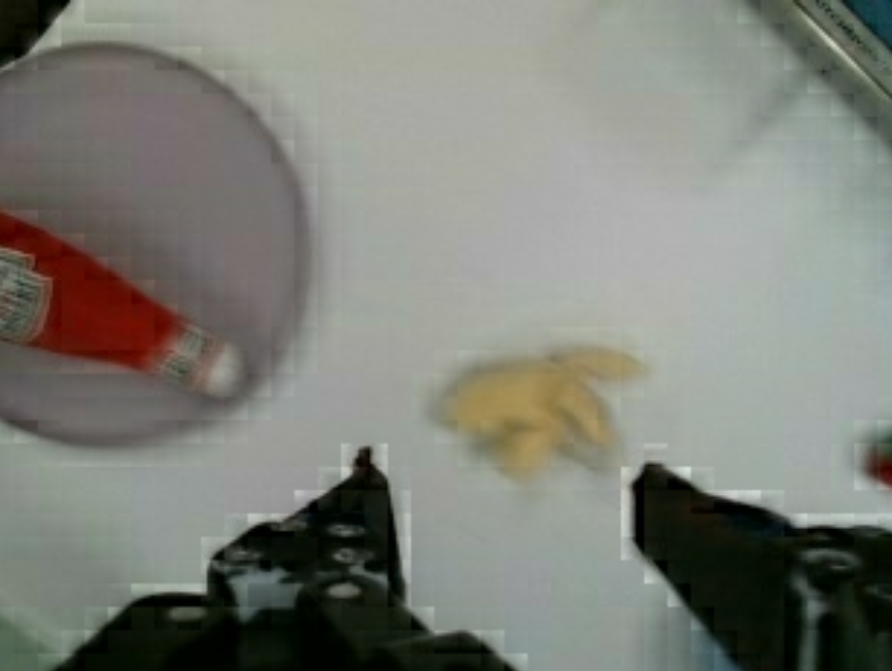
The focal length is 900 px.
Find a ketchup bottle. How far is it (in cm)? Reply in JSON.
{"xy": [53, 307], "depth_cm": 52.5}
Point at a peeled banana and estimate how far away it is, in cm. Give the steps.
Location: (534, 406)
Edges: (532, 360), (562, 445)
Span in pixels = √((562 − 532)² + (445 − 360)²) = 90 px
Real span ≈ 5.7 cm
Distance = focal length × real span ÷ span in pixels = 900 × 5.7 ÷ 90 = 57.0 cm
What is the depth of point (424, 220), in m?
0.569
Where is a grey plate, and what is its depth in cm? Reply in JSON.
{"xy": [135, 144], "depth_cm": 55.5}
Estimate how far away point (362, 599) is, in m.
0.109
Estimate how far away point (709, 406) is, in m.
0.571
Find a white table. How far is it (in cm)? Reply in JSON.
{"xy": [616, 176], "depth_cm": 57.6}
